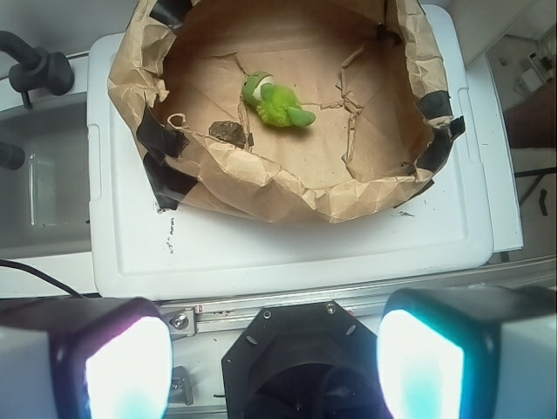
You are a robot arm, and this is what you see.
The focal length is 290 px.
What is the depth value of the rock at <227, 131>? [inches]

10.8 in

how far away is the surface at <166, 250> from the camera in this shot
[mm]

291 mm

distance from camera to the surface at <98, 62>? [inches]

12.3 in

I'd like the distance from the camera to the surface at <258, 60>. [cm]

30.2 cm

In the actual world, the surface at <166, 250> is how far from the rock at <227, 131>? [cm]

13.4 cm

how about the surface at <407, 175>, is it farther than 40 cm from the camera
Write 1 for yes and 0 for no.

0

